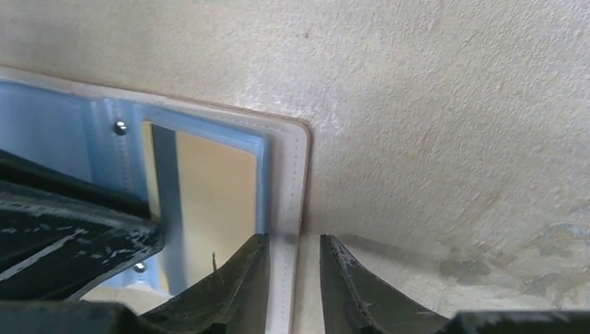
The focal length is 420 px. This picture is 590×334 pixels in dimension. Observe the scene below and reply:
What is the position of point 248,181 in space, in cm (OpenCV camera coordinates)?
(-1.7, 0.5, 15.2)

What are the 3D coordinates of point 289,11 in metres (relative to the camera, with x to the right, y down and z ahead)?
(-0.002, -0.048, 0.129)

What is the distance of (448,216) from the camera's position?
136mm

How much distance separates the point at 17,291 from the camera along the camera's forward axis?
138 mm

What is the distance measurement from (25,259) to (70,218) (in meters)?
0.02

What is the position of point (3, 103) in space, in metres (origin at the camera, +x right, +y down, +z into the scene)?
(-0.127, -0.028, 0.182)

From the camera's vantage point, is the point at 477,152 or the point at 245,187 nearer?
the point at 477,152

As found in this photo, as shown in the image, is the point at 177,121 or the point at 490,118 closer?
the point at 490,118

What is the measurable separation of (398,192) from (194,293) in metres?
0.08

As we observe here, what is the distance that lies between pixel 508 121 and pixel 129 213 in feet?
0.48

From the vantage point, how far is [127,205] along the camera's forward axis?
0.17 m

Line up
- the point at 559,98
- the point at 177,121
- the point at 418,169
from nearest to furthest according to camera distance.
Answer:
the point at 559,98 → the point at 418,169 → the point at 177,121

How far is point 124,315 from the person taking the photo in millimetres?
33

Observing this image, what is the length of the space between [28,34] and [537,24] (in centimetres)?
18.5

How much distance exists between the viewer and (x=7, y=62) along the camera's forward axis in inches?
7.22

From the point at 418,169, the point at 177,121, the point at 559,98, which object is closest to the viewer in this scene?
the point at 559,98

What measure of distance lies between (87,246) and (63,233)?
0.01 m

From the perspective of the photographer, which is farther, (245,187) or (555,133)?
(245,187)

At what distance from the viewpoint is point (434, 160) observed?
13.1 centimetres

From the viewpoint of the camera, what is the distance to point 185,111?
0.16 meters

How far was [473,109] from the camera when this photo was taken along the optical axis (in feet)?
0.40

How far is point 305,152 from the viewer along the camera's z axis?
146 mm

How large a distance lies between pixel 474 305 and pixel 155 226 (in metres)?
0.12
